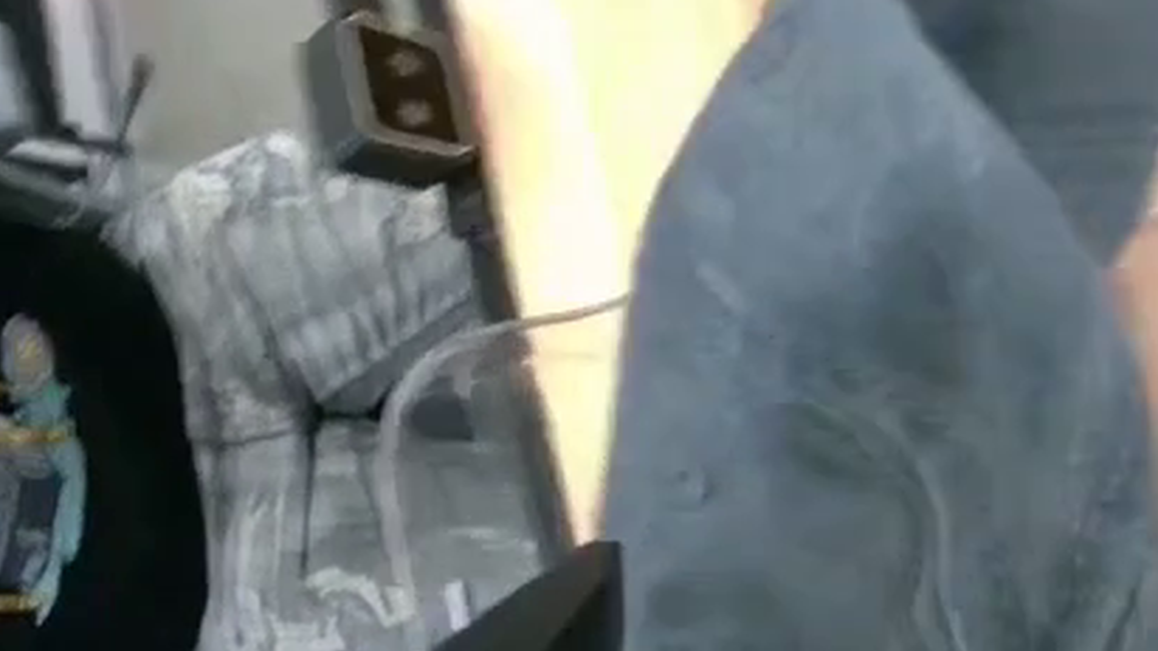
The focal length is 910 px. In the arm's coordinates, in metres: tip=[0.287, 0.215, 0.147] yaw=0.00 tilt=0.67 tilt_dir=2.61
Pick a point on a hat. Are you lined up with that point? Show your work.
Hat: pixel (897, 472)
Spot straight below the gripper: (788, 573)
Offset right in the image ≈ 0.016 m
Offset up in the image ≈ 0.014 m
Image right, in the arm's axes = (cos(yaw), sin(yaw)) = (cos(0.00), sin(0.00)) = (1.000, 0.000)
Image up, in the arm's axes = (-sin(yaw), cos(yaw)) = (0.000, 1.000)
Move = offset right · image right + offset up · image up = 0.016 · (1.000, 0.000) + 0.014 · (0.000, 1.000) = (0.016, 0.014) m
New position = tip + move = (0.287, 0.215) + (0.016, 0.014) = (0.303, 0.229) m
Distance to move = √(0.016² + 0.014²) = 0.021 m
Lined up (within 0.02 m)? 0.021 ≥ 0.02, so no
